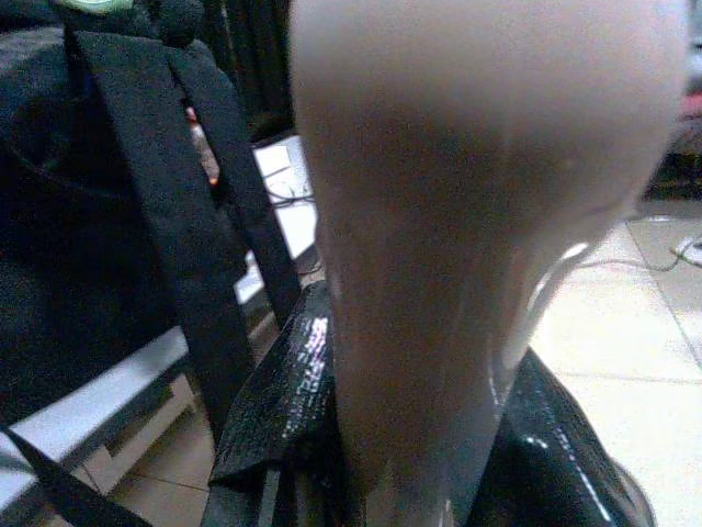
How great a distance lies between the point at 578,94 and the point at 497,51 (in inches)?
0.40

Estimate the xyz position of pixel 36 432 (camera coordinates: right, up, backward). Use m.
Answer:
(-0.226, -0.120, -0.315)

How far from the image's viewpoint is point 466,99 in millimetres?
48

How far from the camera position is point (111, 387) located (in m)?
0.345

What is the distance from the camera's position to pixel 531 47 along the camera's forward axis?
48 millimetres

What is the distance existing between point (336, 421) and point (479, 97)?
4.2 cm

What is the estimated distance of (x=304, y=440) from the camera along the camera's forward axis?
53 mm

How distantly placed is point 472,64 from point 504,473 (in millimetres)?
48

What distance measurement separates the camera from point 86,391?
0.345 metres

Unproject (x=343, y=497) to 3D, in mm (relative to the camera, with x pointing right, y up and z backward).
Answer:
(-2, -31, -59)

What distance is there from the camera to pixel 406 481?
0.185 ft

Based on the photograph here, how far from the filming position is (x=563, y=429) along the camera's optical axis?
56 mm

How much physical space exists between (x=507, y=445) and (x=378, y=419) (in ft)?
0.053

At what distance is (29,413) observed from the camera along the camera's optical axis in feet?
1.067

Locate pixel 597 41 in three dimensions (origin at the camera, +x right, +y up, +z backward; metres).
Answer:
(0.026, 0.024, -0.049)

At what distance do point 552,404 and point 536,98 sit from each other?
0.126ft

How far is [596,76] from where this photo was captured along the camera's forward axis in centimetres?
4.8

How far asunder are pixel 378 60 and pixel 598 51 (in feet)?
0.079
